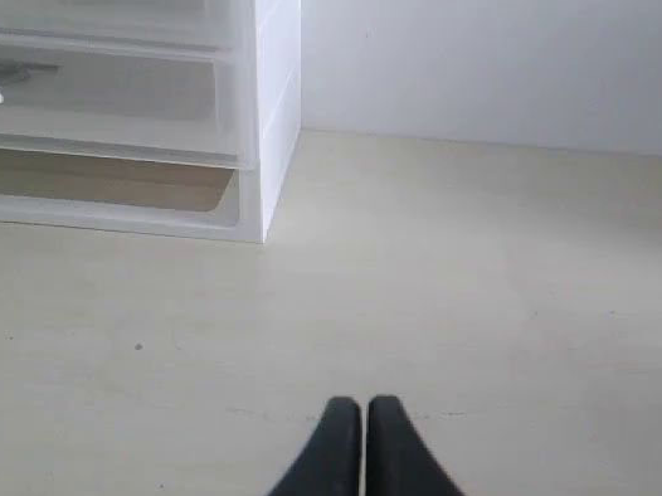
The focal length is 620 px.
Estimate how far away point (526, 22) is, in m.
0.57
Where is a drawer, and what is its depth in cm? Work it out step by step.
Pixel: (154, 103)
Endpoints: (2, 95), (242, 113)
Apparent size = √((242 - 2)² + (113 - 95)²) = 241 px
Physical size ≈ 15.2 cm
Distance = focal length × physical size / apparent size = 620 × 15.2 / 241 = 39.1 cm
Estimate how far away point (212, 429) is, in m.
0.31
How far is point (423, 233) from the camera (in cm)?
48.7
